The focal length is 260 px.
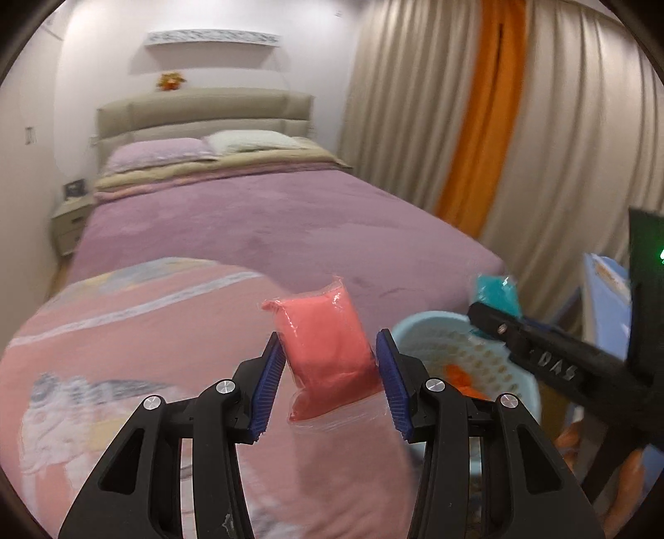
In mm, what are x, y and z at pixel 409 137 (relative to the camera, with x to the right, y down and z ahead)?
(621, -1113, 1784)

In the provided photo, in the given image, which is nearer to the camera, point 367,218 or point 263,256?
point 263,256

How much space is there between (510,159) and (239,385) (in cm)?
183.3

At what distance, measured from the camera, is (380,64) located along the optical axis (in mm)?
1690

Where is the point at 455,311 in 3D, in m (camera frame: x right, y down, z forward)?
(0.396, 0.116, 0.752)

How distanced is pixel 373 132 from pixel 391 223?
4.695 feet

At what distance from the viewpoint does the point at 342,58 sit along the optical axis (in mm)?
1908

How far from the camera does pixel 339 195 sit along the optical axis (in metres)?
1.303

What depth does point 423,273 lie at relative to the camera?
31.58 inches

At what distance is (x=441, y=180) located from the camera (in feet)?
5.486

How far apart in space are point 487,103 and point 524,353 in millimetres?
1883

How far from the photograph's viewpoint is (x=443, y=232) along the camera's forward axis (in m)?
1.135

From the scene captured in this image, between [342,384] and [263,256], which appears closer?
[342,384]

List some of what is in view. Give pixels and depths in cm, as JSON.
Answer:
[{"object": "mauve cover", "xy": [269, 215], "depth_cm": 97.5}, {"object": "teal packet", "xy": [496, 290], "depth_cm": 15.1}, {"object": "basket", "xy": [435, 327], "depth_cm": 38.7}, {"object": "pink blanket", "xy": [145, 352], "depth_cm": 21.8}, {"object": "pink clay packet", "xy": [328, 348], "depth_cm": 11.0}, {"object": "beige headboard", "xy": [203, 112], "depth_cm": 146.4}]

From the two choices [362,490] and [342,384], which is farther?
[362,490]

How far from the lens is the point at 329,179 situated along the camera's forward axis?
5.113 ft

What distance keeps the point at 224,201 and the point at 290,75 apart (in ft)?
5.507

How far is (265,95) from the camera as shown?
1689mm
